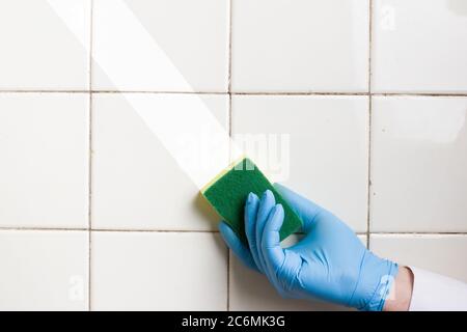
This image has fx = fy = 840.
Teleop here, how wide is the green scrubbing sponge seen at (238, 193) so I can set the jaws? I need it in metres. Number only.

0.067

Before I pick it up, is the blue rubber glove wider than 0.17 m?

no

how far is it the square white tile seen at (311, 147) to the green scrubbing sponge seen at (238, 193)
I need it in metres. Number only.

0.097

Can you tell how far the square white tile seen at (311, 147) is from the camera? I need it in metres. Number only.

0.906

